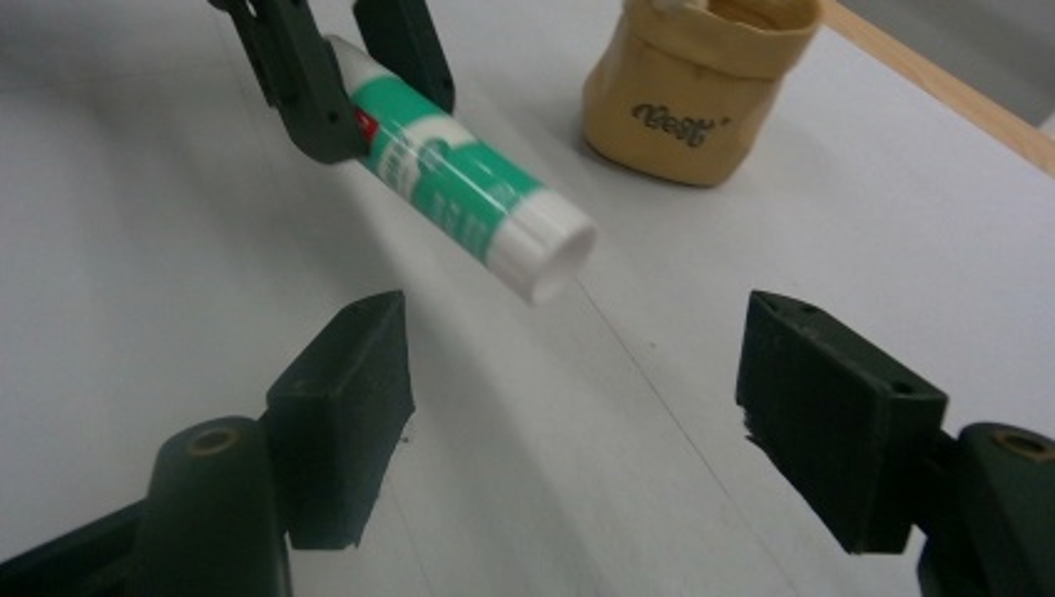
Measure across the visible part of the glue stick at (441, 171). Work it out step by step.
Actual span ≈ 2.2 cm
Endpoints: (416, 205), (469, 133)
Span in pixels = sqrt((469 - 416)^2 + (205 - 133)^2) = 89 px
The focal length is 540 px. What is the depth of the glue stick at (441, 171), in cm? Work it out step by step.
Distance = focal length * actual span / span in pixels = 540 * 2.2 / 89 = 13.3 cm
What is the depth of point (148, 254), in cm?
18.9
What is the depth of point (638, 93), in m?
0.222
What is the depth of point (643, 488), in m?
0.164
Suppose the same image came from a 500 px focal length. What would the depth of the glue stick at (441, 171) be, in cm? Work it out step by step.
Distance = focal length * actual span / span in pixels = 500 * 2.2 / 89 = 12.4 cm
